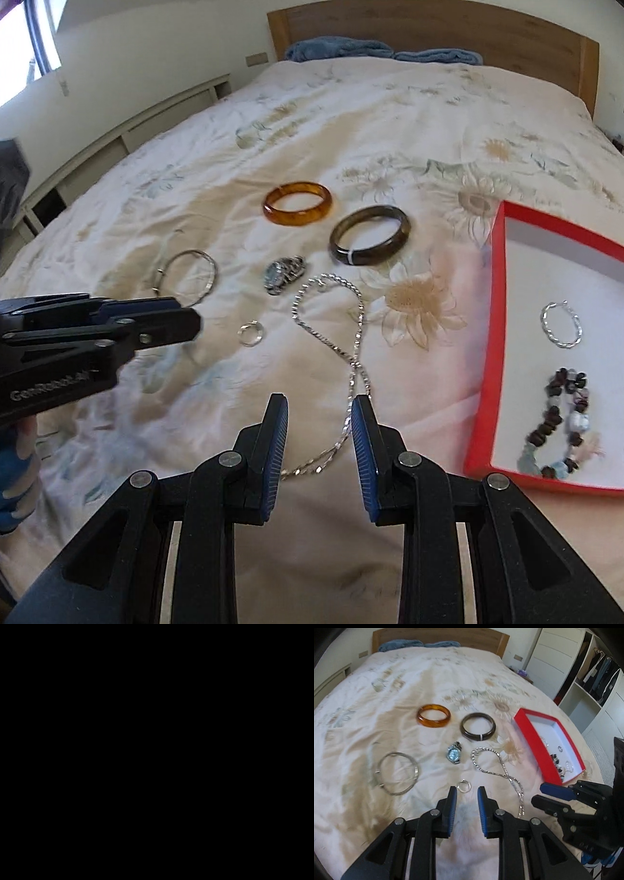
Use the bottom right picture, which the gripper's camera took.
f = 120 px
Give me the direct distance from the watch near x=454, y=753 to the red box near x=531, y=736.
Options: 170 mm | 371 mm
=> 170 mm
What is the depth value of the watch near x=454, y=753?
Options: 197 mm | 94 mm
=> 197 mm
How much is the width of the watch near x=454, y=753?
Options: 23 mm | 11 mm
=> 23 mm
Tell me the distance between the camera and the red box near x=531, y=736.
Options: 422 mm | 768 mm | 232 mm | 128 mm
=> 232 mm
